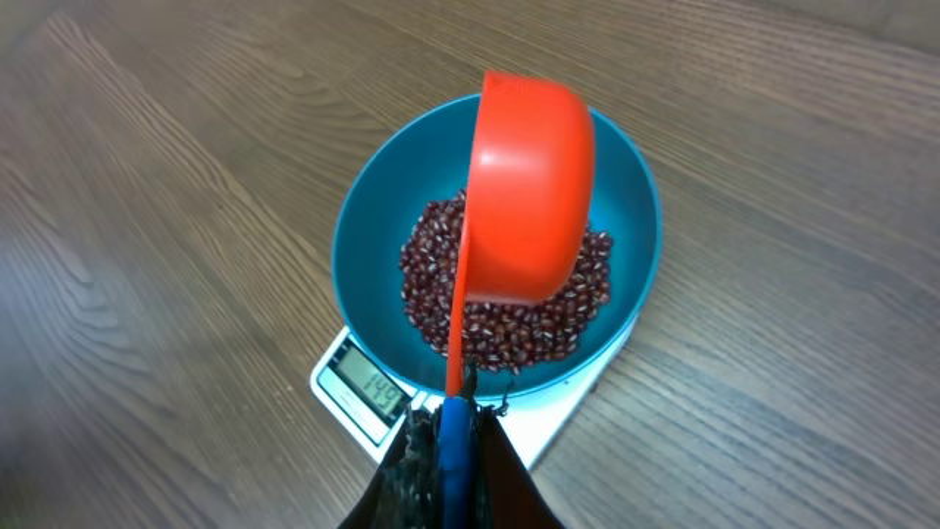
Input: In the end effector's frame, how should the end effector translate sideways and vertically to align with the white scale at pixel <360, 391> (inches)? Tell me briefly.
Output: It's 2.8 inches left and 5.5 inches down.
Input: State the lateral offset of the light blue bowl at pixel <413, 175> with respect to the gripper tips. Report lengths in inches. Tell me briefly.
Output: Roughly 1.3 inches left.
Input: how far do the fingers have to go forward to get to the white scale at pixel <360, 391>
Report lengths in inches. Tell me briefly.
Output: 7.1 inches in the pointing direction.
